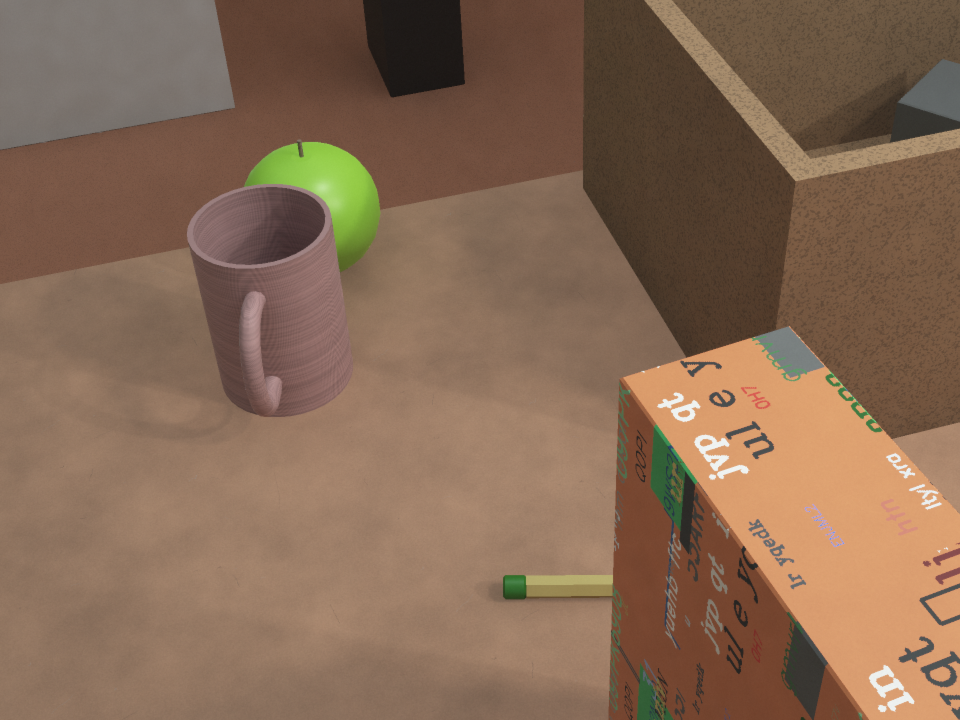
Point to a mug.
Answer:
[273, 298]

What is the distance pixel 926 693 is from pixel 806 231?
0.921 feet

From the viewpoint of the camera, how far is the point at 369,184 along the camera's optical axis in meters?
0.75

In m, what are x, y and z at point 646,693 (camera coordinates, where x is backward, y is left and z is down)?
(-0.452, -0.057, 0.115)

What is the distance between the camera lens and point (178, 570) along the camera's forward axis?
0.61 m

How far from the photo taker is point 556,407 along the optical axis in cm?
68.5

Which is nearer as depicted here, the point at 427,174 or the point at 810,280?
the point at 810,280

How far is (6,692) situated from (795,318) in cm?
38.0

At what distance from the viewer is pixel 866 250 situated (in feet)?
1.86

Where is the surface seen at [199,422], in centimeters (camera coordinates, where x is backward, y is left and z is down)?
(-68.9, 14.7, 3.3)

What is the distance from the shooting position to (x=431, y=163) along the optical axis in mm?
2459

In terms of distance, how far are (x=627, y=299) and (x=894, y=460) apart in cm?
39.5

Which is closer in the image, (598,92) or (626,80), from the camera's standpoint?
(626,80)

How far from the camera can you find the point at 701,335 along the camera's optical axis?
2.226 feet

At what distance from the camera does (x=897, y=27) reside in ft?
2.64

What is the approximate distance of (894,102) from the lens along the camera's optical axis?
842 millimetres

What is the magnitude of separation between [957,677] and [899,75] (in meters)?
0.60

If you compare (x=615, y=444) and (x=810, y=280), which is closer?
(x=810, y=280)
